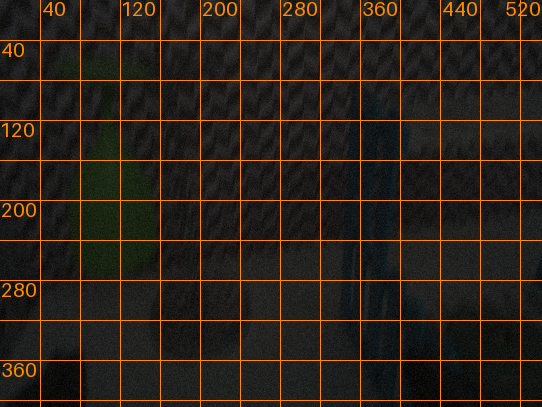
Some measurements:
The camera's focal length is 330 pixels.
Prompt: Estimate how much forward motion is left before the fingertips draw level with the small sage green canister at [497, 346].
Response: 139 millimeters.

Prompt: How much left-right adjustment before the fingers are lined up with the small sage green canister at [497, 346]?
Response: Right by 241 millimeters.

